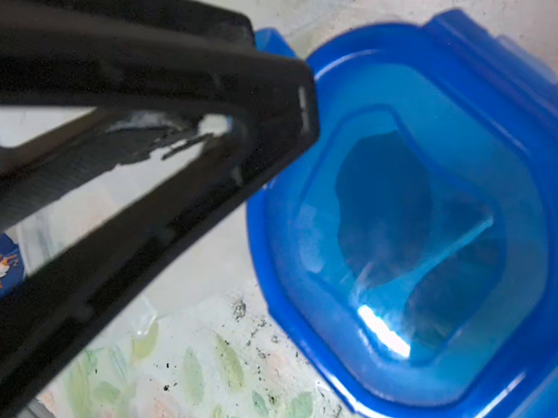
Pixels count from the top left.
Camera distance of the spot at (x=165, y=347), in mm? Tell me briefly. Answer: 470 millimeters from the camera.
Give me the range from the camera to the spot at (x=302, y=203). Measure in mm. Tell me briefly. Answer: 131 millimeters or so.
Could you work out the distance between the spot at (x=290, y=354) and the spot at (x=300, y=131), in mm? Tell me briefly. Answer: They're about 290 millimeters apart.
distance camera the spot at (x=300, y=131)
Measure in mm. Tell me briefly. Answer: Somewhere near 96 millimeters.
